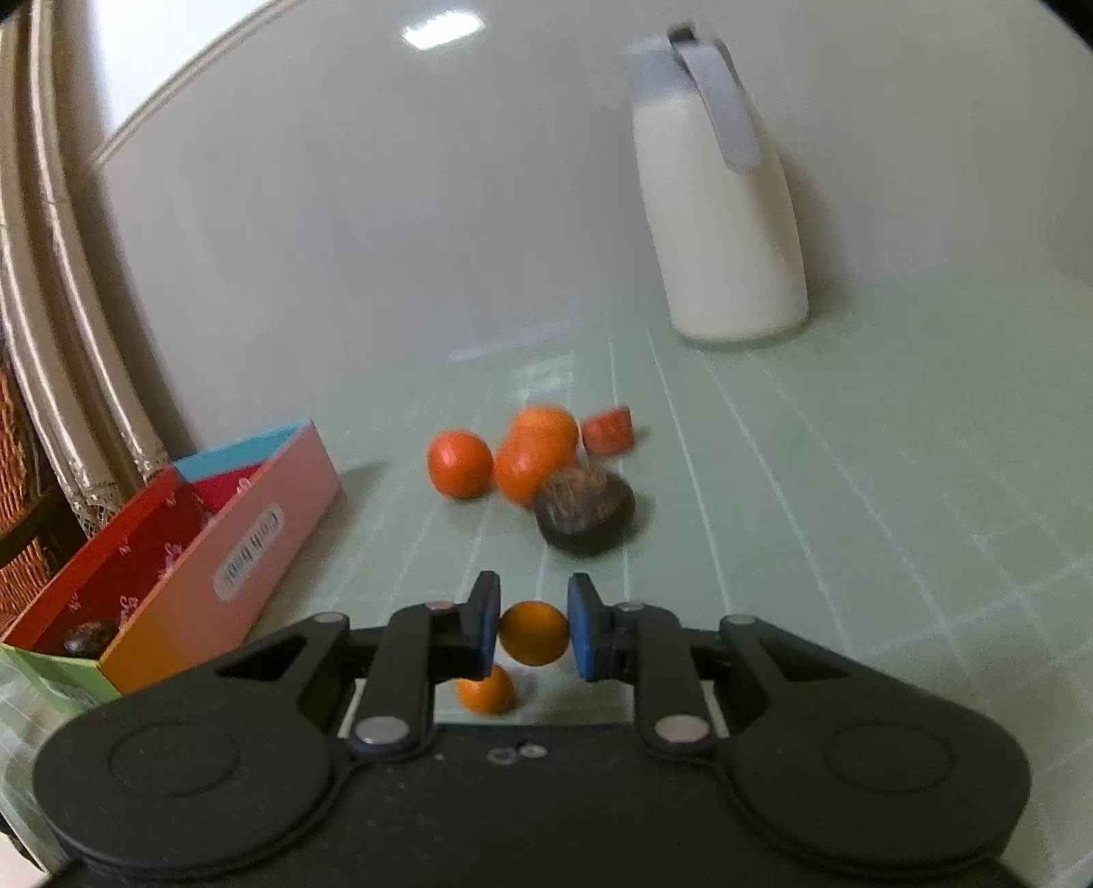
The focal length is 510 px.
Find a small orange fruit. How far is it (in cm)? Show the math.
Pixel: (461, 460)
Edge pixels: (459, 429), (459, 498)
Size in the image = 498 - 429 = 69 px
Real size: about 3.8 cm
Distance from the camera = focal length * real size / size in the image = 510 * 3.8 / 69 = 28.1 cm
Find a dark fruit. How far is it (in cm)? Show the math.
Pixel: (582, 507)
Edge pixels: (538, 492), (628, 527)
Size in the image = sqrt((628 - 538)^2 + (527 - 492)^2) = 97 px
Real size: about 4.2 cm
Distance from the camera = focal length * real size / size in the image = 510 * 4.2 / 97 = 22.1 cm
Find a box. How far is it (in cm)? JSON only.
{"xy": [184, 568], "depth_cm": 19.4}
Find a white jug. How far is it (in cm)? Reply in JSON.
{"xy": [715, 192], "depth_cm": 32.2}
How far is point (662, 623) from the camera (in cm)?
8.9
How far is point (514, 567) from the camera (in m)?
0.227
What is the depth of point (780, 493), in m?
0.213
